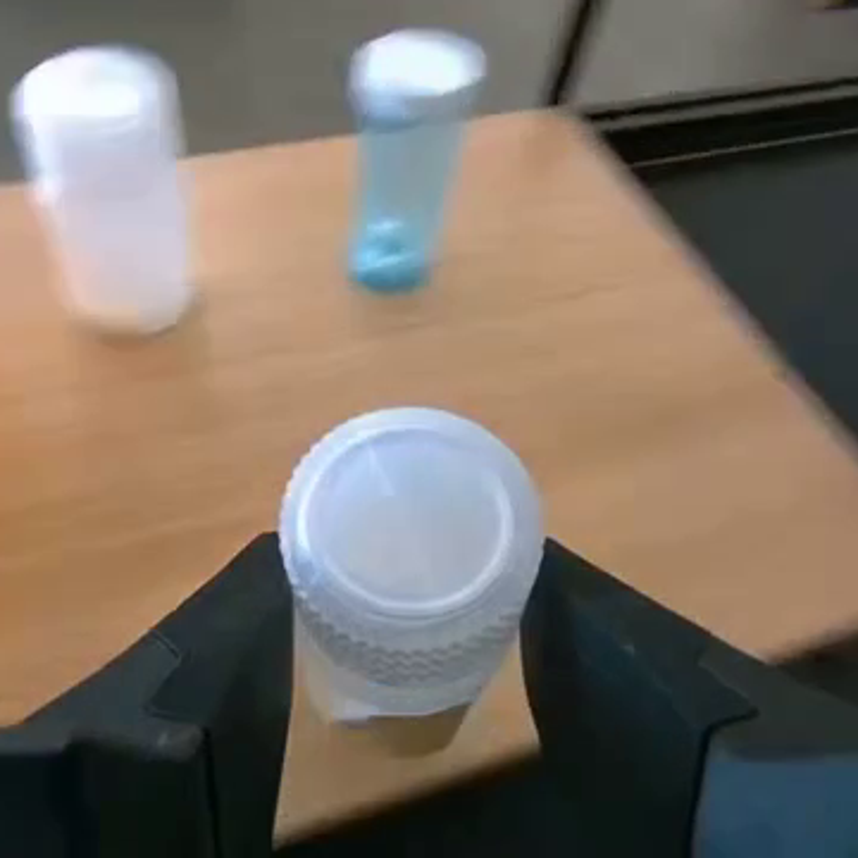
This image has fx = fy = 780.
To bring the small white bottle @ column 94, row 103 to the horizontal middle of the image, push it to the right.
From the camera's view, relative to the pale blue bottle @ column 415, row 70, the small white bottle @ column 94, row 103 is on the left.
